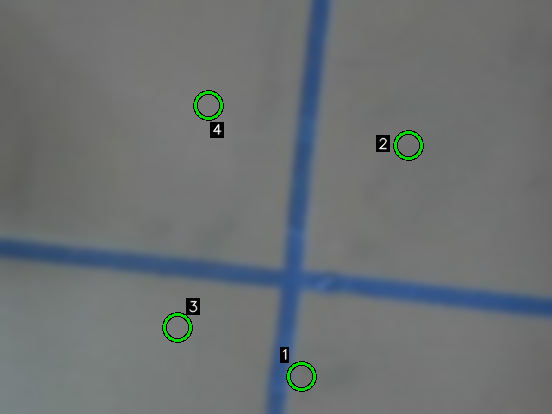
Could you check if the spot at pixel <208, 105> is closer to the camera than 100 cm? yes
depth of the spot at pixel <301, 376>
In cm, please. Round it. Estimated at 49 cm.
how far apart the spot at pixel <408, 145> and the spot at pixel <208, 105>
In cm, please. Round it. I get 11 cm.
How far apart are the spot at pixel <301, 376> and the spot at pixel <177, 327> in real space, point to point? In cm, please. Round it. Close to 7 cm.
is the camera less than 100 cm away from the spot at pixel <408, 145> yes
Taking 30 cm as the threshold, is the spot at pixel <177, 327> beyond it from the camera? yes
